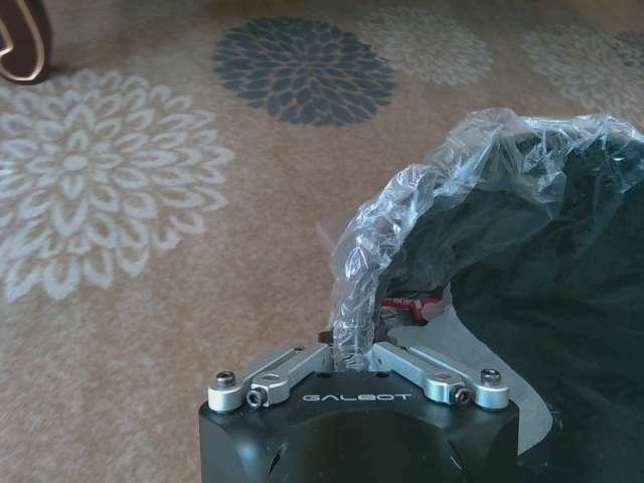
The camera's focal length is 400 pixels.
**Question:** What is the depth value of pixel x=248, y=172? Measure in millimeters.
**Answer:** 629 mm.

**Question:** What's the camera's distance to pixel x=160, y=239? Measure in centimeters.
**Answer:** 53.5 cm.

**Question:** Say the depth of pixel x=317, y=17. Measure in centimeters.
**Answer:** 92.6 cm.

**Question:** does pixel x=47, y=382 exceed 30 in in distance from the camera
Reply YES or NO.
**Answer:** NO.

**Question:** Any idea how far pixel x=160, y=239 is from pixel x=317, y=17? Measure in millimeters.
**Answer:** 690 mm.

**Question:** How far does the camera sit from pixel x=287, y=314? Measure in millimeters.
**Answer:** 509 mm.

